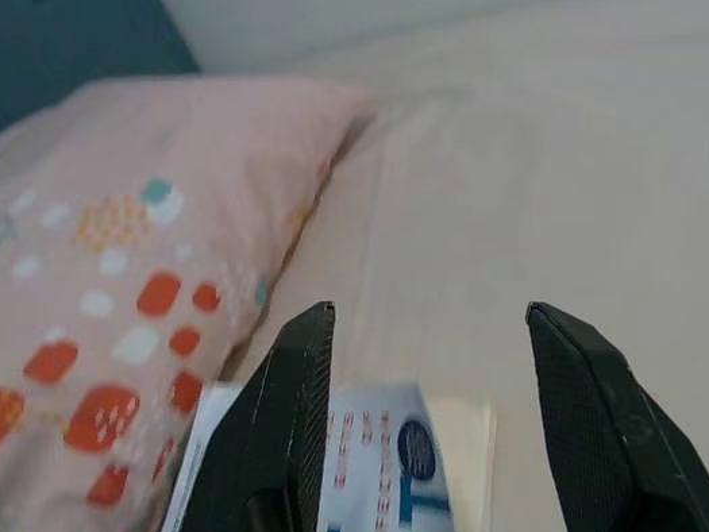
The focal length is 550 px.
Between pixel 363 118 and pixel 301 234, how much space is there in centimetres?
20.2

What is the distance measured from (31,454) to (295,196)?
286 millimetres

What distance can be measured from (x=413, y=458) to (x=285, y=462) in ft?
0.743

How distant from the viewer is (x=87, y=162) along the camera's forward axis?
0.458 m

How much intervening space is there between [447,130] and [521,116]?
75 mm

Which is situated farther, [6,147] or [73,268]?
[6,147]

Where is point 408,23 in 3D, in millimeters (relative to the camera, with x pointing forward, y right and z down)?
(809, 81, -365)

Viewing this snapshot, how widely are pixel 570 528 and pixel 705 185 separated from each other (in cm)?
37.1

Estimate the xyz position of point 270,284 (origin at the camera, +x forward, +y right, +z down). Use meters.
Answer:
(0.467, -0.070, 0.015)

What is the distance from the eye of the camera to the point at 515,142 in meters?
0.493

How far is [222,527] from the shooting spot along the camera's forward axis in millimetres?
63

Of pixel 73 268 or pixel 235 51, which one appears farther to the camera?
pixel 235 51

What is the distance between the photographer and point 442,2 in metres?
0.786

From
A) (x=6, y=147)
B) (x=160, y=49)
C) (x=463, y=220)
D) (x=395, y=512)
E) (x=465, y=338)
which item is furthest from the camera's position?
(x=160, y=49)

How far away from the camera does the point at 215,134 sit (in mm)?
482

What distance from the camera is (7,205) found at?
0.431 metres

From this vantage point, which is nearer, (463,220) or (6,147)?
(463,220)

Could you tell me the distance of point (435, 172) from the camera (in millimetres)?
510

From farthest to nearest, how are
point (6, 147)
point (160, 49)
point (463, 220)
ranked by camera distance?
point (160, 49) > point (6, 147) > point (463, 220)

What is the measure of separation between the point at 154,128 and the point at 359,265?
220 millimetres

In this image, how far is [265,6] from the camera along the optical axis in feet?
2.712

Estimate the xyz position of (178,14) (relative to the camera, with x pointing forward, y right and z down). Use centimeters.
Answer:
(85.8, -27.5, -39.6)

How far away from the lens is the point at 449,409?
1.034 feet
